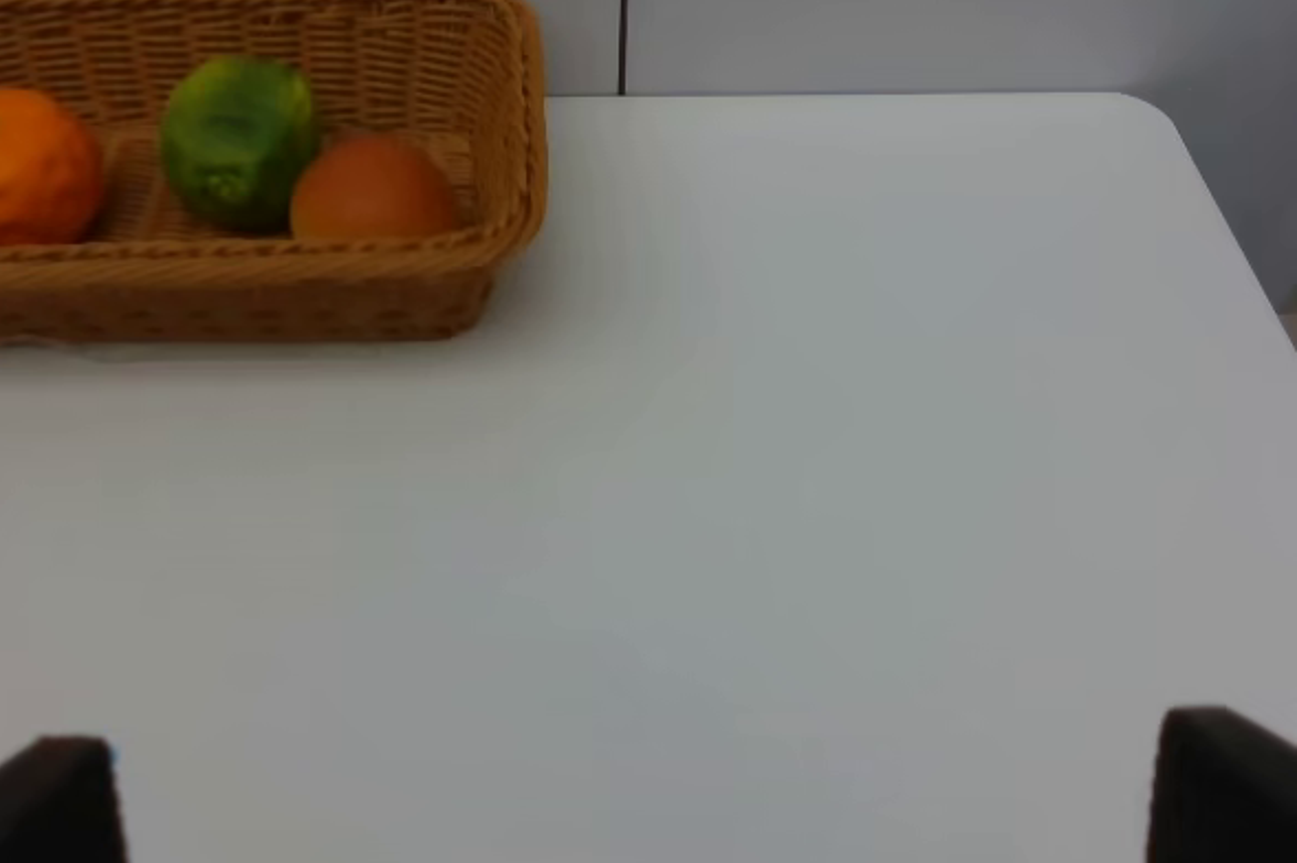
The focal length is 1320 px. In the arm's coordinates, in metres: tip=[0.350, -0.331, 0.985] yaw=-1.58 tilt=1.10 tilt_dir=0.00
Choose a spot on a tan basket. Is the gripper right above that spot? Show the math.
Tan basket: pixel (194, 300)
Where the gripper would land: below the image
Offset right in the image ≈ -0.161 m
Offset up in the image ≈ 0.331 m
Image right, in the arm's axes = (cos(yaw), sin(yaw)) = (cos(-1.58), sin(-1.58)) = (-0.009, -1.000)
Image up, in the arm's axes = (-sin(yaw), cos(yaw)) = (1.000, -0.009)
Move = offset right × image right + offset up × image up = -0.161 × (-0.009, -1.000) + 0.331 × (1.000, -0.009) = (0.332, 0.158) m
Goal = tip + move = (0.350, -0.331) + (0.332, 0.158) = (0.682, -0.173) m
Distance to move = √(0.332² + 0.158²) = 0.368 m
Lined up (within 0.02 m)? 0.368 ≥ 0.02, so no
